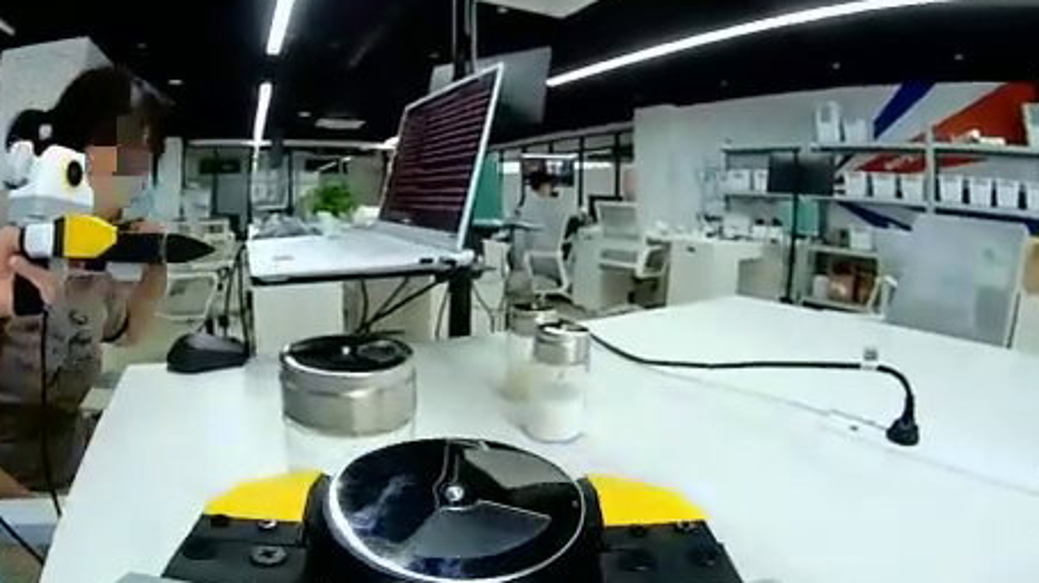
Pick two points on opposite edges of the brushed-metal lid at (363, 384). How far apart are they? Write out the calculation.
Physical span ≈ 5.0 cm
Opposite edges: (282, 384), (415, 384)
Span in pixels = 415 - 282 = 133 px
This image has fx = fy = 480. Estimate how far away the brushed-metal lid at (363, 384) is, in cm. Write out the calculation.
Depth = focal length * physical span / span in pixels = 480 * 5.0 / 133 = 18.0 cm
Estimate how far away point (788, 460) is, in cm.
29.2
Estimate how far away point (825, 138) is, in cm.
378.2
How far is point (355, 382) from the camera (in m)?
0.17
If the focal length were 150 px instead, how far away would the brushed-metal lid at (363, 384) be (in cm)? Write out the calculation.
Depth = focal length * physical span / span in pixels = 150 * 5.0 / 133 = 5.6 cm
